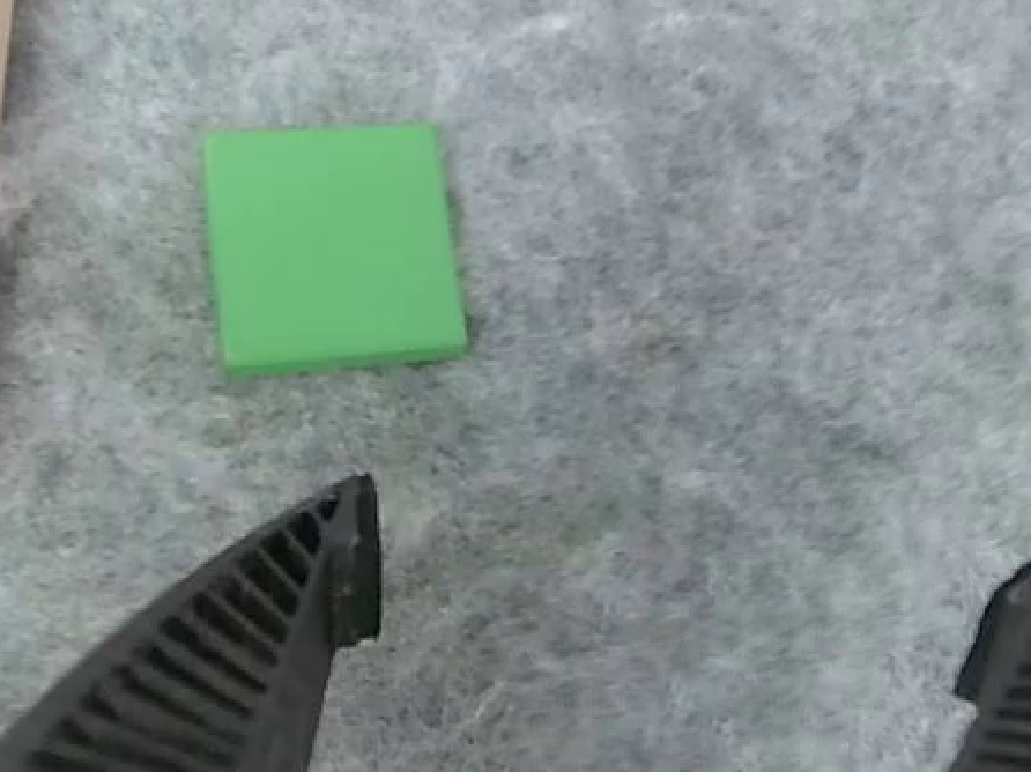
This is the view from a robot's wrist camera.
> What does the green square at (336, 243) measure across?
0.037 m
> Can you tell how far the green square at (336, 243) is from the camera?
0.155 m
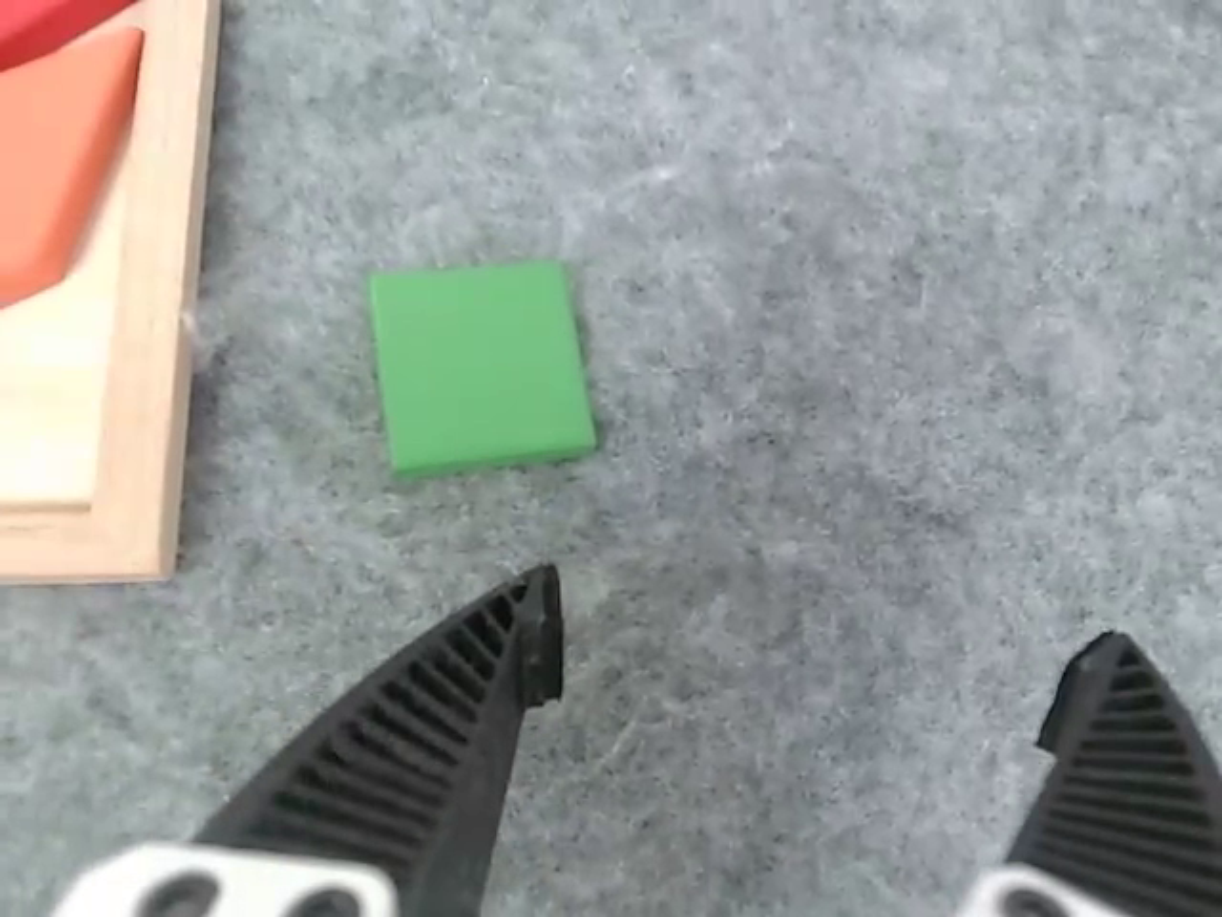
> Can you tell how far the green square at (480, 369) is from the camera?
0.153 m
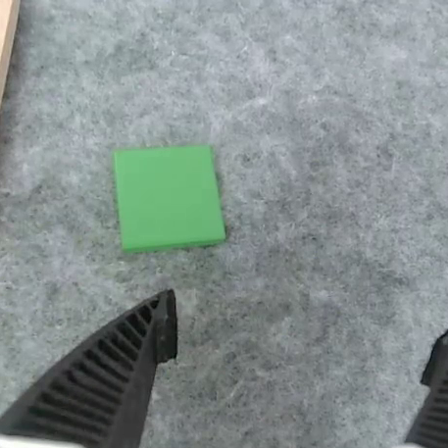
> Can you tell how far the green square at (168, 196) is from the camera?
0.156 m
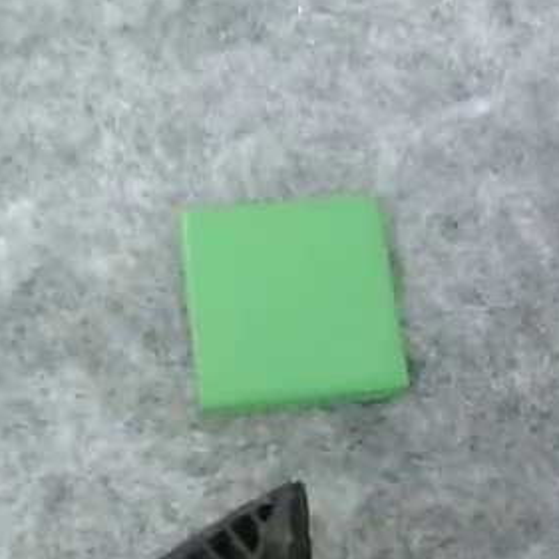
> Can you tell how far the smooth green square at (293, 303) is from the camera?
0.156 m
